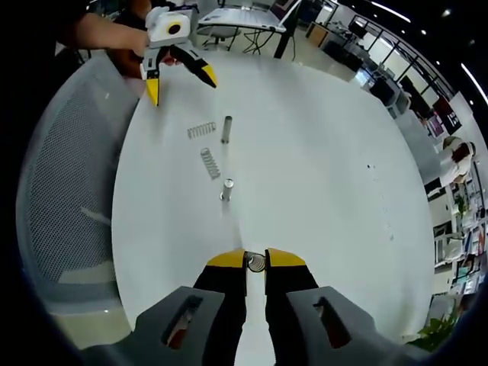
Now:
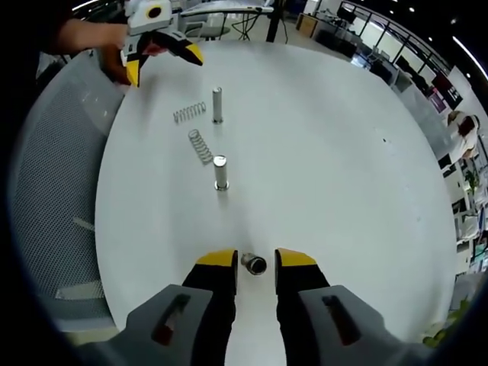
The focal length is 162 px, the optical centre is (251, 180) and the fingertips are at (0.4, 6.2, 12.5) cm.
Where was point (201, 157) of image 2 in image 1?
[210, 172]
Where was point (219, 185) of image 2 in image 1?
[223, 196]
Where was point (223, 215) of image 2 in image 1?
[224, 223]
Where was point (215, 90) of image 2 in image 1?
[226, 116]
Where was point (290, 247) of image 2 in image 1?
[279, 248]
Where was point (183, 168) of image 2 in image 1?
[194, 180]
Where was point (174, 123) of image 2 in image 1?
[187, 137]
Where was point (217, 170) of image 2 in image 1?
[225, 189]
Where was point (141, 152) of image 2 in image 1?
[157, 161]
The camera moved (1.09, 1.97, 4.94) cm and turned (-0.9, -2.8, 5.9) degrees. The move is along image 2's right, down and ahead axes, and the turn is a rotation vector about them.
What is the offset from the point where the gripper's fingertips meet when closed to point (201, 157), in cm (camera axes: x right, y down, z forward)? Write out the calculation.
Same point in image 1: (210, 172)
Lens distortion: small
With the camera's turn undone = (210, 172) rotated by (0.9, 2.8, -5.9) degrees = (218, 173)
Disparity in x = 218 - 201 = 17 px
Pixels from centre = 218 - 251 = -33 px
Depth = (focal length · move right - pixels from centre · move ahead) / disparity = (162 · 1.09 - (-33) · 4.94) / 17 = (176.58 - (-163.02)) / 17 = 339.6 / 17 = 20.0 cm
Right of the camera ≈ -6.4 cm
Down from the camera ≈ -3.0 cm
Offset = (right, down, depth) - fingertips = (-6.4, -3.0, 20.0) - (0.4, 6.2, 12.5) = (-6.8, -9.2, 7.5) cm
If I closed now, would that point be between the fingertips? no
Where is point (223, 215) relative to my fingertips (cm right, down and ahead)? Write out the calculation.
Same point in image 1: (224, 223)
Lens distortion: too large to triangulate
Depth by eye ≈ 17.7 cm
Right of the camera ≈ -3.2 cm
Down from the camera ≈ 3.9 cm
Offset = (right, down, depth) - fingertips = (-3.2, 3.9, 17.7) - (0.4, 6.2, 12.5) = (-3.6, -2.3, 5.2) cm
If I closed now, would that point be between the fingertips? no
